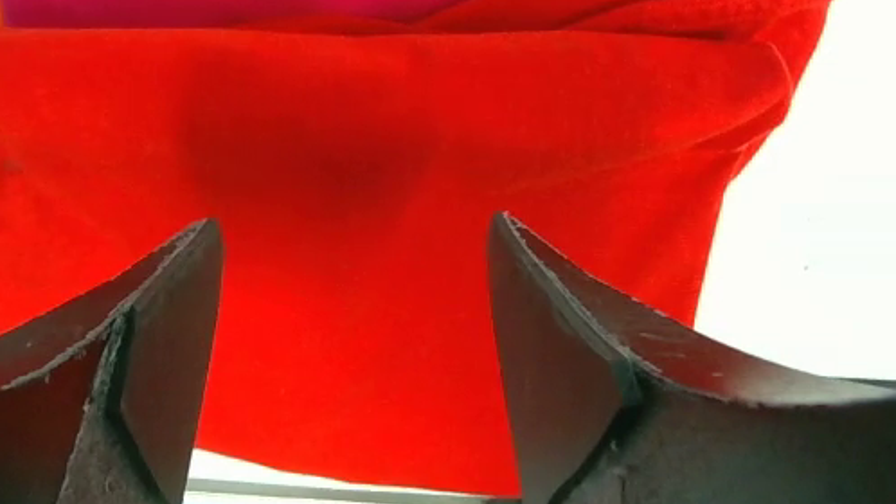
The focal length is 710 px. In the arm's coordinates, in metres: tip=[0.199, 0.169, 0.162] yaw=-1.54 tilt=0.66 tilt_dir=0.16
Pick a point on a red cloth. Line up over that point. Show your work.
Red cloth: at (594, 96)
Where the gripper would land: (371, 177)
Gap right in the picture ~ 0.059 m
Gap up in the picture ~ 0.023 m
Picture right, in the arm's axes = (cos(yaw), sin(yaw)) = (cos(-1.54), sin(-1.54)) = (0.031, -1.000)
Picture up, in the arm's axes = (-sin(yaw), cos(yaw)) = (1.000, 0.031)
Move = gap right * picture right + gap up * picture up = 0.059 * (0.031, -1.000) + 0.023 * (1.000, 0.031) = (0.025, -0.058) m
Target = tip + move = (0.199, 0.169) + (0.025, -0.058) = (0.224, 0.111) m
Length of the move = sqrt(0.025**2 + (-0.058)**2) = 0.063 m
Already lined up (within 0.02 m)? 0.063 >= 0.02, so no
